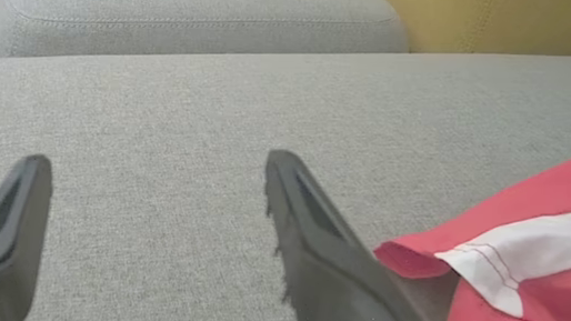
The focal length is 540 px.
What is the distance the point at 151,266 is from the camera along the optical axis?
0.868 ft

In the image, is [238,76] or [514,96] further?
[514,96]

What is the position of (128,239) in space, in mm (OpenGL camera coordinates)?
(-80, -41, -274)

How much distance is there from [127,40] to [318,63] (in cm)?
24.5

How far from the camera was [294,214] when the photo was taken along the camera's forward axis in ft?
0.304

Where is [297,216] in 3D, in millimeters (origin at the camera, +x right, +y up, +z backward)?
(2, -9, -92)

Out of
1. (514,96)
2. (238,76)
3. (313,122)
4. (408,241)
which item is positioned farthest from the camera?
(514,96)

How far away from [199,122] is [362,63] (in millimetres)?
206

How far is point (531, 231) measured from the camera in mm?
256

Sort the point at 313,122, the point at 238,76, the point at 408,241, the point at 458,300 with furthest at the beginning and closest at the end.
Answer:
the point at 238,76 > the point at 313,122 > the point at 408,241 > the point at 458,300

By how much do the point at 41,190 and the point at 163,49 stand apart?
0.577 metres

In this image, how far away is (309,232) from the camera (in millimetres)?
88

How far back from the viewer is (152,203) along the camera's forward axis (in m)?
0.298

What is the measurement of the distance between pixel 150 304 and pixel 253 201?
3.66 inches

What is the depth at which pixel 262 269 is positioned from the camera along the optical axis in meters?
0.281

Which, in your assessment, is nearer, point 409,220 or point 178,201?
point 178,201

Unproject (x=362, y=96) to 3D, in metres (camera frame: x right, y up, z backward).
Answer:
(0.059, 0.052, -0.455)

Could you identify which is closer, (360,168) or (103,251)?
(103,251)

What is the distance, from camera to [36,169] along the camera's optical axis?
3.50 inches

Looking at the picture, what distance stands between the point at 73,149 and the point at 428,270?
20.9 cm

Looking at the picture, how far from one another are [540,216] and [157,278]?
0.179 meters

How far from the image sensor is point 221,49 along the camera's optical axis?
0.672m

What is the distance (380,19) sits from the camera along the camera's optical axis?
30.56 inches
